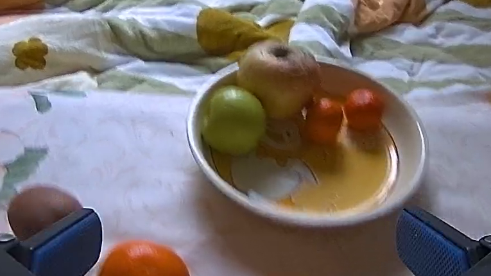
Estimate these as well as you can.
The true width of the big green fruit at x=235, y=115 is 47 mm.
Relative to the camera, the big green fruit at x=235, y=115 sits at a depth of 367 mm.
